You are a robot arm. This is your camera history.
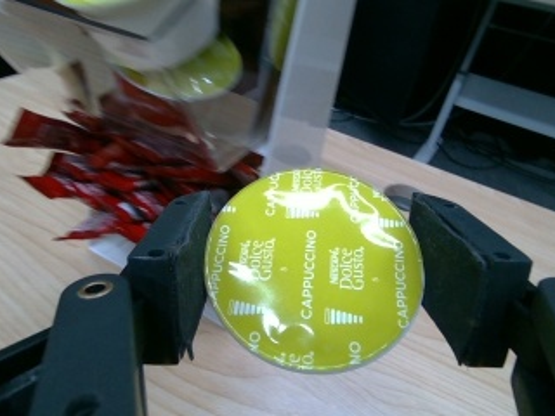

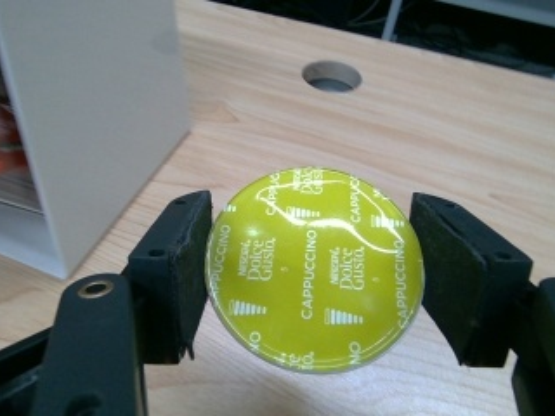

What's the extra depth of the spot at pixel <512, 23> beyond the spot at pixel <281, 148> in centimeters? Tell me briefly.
That's about 144.7 cm.

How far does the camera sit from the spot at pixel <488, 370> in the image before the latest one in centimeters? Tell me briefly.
It's 26.3 cm away.

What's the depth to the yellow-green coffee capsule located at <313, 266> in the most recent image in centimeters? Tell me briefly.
Approximately 8.8 cm.

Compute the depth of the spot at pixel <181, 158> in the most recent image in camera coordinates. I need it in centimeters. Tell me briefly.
Maybe 24.1 cm.

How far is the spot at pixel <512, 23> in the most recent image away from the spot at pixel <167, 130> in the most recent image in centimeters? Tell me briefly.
It comes to 202.3 cm.

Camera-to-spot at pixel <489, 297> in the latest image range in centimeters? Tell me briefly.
It's roughly 7.1 cm from the lens.

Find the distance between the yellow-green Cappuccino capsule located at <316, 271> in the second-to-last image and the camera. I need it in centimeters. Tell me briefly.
Roughly 8.9 cm from the viewpoint.

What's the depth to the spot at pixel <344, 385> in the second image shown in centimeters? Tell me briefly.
About 15.8 cm.

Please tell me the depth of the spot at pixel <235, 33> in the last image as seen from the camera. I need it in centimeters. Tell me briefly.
Depth: 35.5 cm.

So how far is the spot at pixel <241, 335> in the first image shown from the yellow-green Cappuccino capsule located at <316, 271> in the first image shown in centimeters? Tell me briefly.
approx 2.2 cm

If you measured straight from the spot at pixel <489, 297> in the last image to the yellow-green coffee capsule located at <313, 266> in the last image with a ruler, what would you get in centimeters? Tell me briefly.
Estimated: 3.6 cm.

